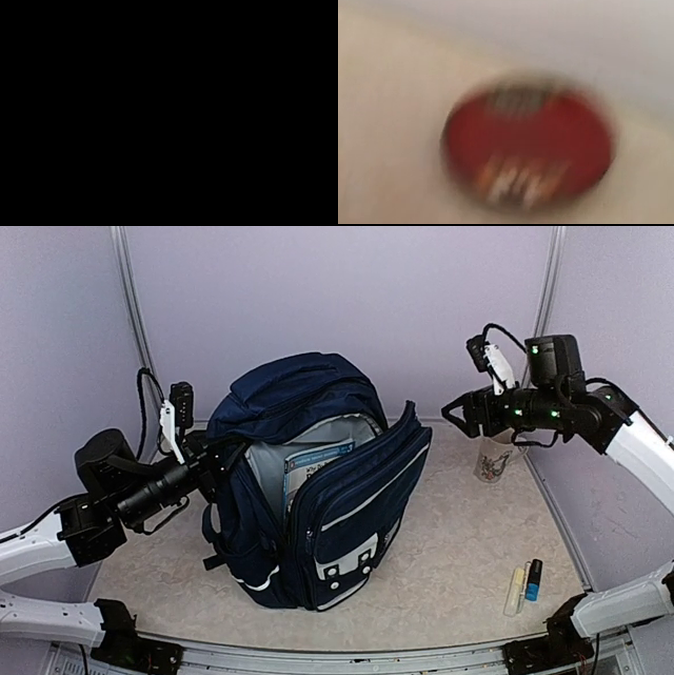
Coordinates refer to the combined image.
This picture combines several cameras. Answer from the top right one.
the small red plate at (530,142) width estimate	6.4 inches
the small red plate at (530,142) distance from lens	21.9 inches
